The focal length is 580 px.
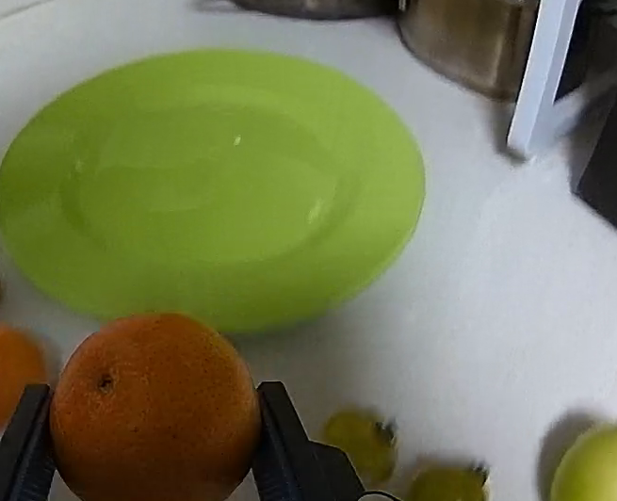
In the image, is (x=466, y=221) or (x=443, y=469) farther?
(x=466, y=221)

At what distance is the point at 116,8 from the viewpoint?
0.454m

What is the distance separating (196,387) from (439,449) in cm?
14.8

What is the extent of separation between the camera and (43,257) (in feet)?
0.783

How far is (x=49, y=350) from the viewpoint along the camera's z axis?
225 millimetres

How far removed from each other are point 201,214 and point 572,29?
21.8 centimetres

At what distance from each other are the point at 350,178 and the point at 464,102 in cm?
13.4

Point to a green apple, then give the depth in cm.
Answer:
[611,474], 16.8 cm

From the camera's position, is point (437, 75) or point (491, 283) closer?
point (491, 283)

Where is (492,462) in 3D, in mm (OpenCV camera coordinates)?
(76, 81, 211)

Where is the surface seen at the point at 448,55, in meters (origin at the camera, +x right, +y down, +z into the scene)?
(0.103, -0.132, 0.381)

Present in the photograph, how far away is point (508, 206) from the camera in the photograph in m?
0.311

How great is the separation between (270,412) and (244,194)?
19.8 centimetres

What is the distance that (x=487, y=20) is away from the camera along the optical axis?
1.136 ft

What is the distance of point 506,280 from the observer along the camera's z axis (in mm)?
275

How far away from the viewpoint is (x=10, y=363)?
18.3cm

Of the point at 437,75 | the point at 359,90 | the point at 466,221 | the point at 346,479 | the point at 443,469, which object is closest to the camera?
the point at 346,479

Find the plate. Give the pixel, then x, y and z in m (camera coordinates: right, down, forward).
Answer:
(208, 185), at (-0.051, -0.033, 0.296)

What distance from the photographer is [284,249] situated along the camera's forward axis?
26.9cm
